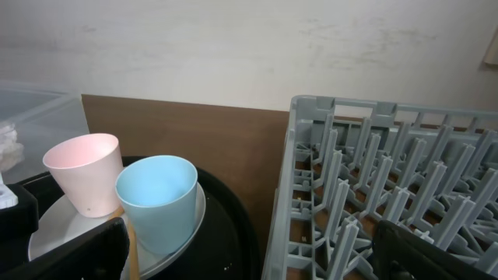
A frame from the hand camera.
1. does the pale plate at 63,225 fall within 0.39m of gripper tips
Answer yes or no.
yes
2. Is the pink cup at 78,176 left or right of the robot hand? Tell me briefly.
Looks like left.
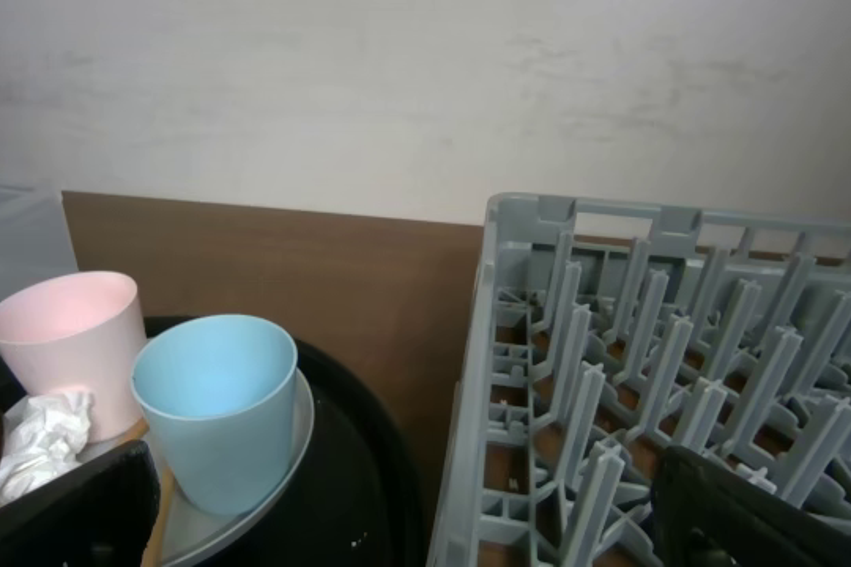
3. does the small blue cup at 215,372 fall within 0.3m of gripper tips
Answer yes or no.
yes
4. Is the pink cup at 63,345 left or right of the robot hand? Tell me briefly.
Looks like left.
